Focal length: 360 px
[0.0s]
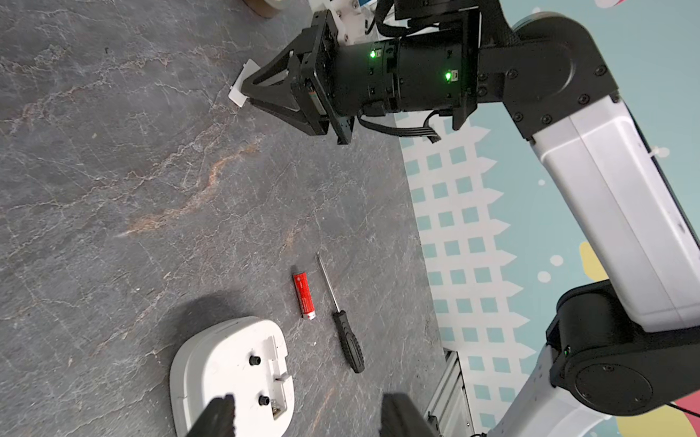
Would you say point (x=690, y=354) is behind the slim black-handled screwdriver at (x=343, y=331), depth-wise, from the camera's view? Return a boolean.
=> False
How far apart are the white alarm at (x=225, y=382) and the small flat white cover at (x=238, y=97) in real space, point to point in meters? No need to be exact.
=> ~0.25 metres.
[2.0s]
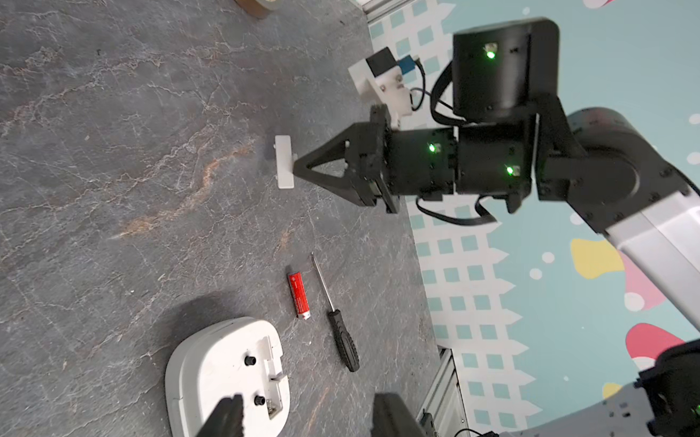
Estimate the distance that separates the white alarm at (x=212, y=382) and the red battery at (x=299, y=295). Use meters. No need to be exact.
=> ~0.15 metres.
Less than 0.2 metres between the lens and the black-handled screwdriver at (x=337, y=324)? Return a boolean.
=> False
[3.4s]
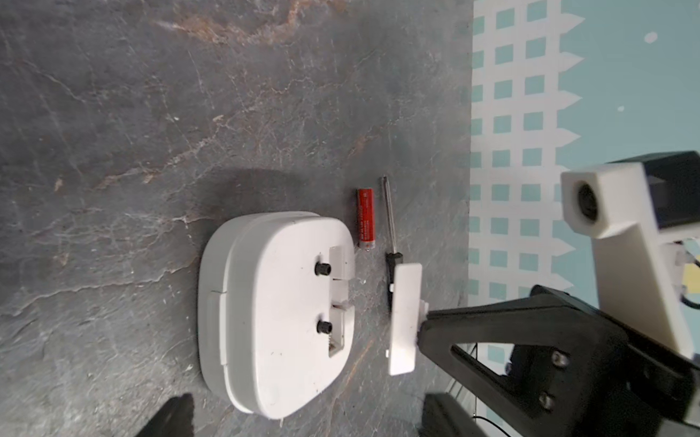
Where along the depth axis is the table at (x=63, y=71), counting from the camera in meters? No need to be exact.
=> ~0.11 metres.
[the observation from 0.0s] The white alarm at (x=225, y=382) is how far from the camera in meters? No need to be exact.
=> ~0.24 metres.
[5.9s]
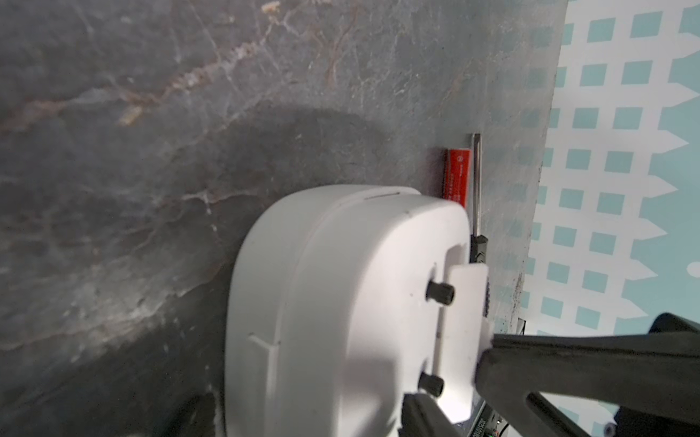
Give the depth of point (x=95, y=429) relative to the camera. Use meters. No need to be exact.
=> ~0.07 metres.
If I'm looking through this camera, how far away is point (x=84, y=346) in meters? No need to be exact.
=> ~0.07 metres.
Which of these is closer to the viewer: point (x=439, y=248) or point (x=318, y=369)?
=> Point (x=318, y=369).
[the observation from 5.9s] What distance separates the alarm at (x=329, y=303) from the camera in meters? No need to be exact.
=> ~0.08 metres.
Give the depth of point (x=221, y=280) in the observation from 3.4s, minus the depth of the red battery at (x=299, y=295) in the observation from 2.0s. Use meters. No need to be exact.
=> -0.23 metres.
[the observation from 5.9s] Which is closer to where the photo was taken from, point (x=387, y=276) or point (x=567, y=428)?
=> Point (x=387, y=276).
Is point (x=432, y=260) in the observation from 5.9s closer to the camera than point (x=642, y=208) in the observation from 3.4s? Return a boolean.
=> True
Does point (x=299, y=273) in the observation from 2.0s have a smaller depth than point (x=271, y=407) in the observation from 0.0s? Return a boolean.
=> False
